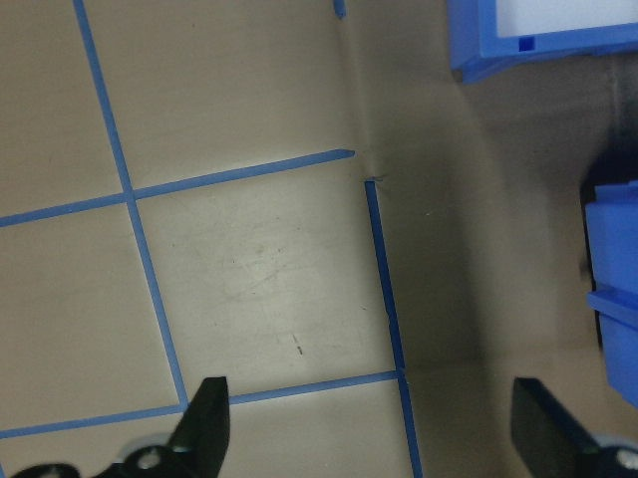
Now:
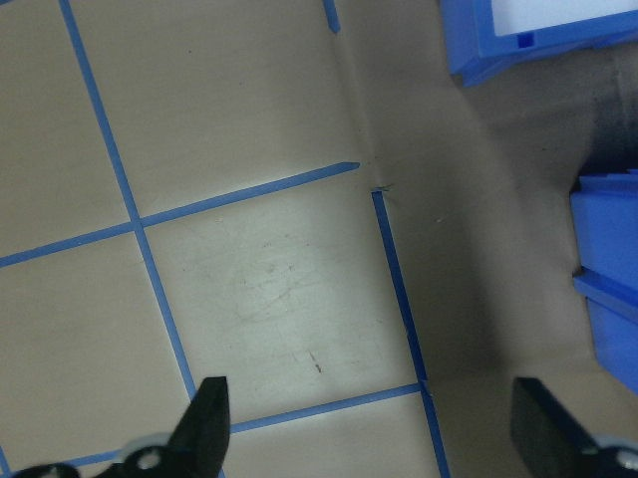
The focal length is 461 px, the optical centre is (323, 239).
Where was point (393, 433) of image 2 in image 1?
[368, 417]
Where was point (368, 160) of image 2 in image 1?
[363, 149]
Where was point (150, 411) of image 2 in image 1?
[131, 381]
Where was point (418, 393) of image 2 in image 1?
[395, 380]
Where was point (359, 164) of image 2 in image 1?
[354, 153]
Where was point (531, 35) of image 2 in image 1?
[532, 39]
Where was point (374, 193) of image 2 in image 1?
[367, 182]
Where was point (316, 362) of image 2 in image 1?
[298, 345]
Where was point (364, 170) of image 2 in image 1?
[358, 159]
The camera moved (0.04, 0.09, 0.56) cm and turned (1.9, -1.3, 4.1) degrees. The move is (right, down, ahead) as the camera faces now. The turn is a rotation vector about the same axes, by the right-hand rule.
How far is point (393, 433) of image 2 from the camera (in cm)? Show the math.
Match in image 1: (368, 417)
Lens distortion: small
With the camera's turn undone = (368, 417) rotated by (-1.9, 1.3, -4.1) degrees = (393, 431)
Shift in y = 431 - 433 = -2 px, too small to triangulate
Depth by eye: about 48.5 cm
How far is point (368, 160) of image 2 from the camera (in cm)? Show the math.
Match in image 1: (363, 149)
Lens distortion: small
With the camera's turn undone = (363, 149) rotated by (-1.9, 1.3, -4.1) degrees = (367, 162)
Shift in y = 162 - 160 = 2 px, too small to triangulate
Depth by eye: about 44.1 cm
